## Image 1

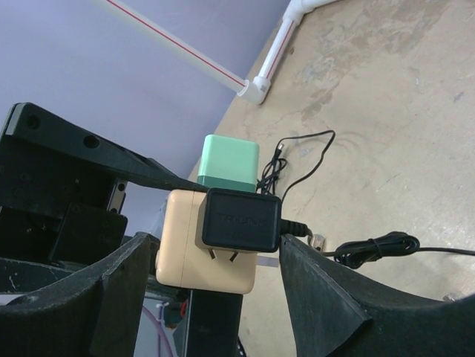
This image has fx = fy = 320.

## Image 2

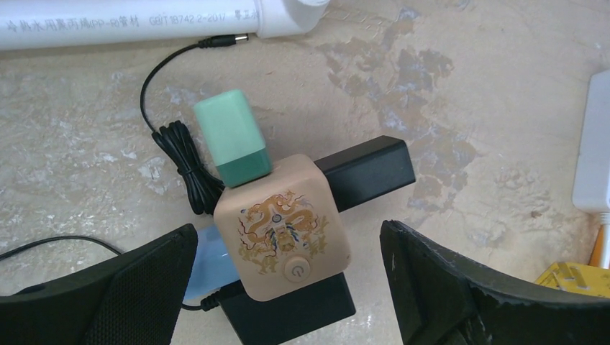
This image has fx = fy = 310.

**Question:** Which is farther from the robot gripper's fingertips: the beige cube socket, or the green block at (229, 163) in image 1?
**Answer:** green block

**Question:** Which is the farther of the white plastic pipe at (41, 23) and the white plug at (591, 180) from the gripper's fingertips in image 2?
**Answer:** white plug

